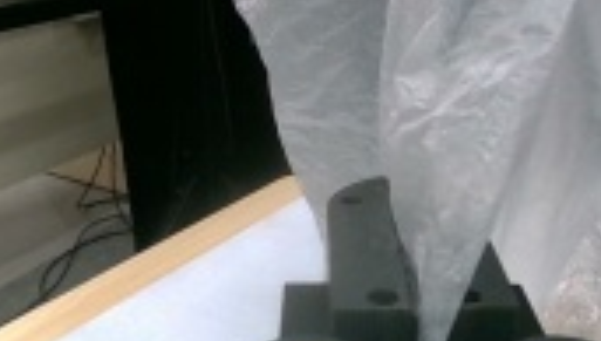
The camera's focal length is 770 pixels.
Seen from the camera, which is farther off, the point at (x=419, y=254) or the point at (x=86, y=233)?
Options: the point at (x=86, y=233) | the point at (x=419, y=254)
the point at (x=86, y=233)
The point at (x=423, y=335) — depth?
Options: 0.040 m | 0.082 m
0.082 m
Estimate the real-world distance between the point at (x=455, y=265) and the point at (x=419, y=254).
0.005 m.
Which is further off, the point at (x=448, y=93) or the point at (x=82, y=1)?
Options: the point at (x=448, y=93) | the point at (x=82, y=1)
the point at (x=82, y=1)
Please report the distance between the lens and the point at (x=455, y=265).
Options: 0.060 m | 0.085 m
0.085 m
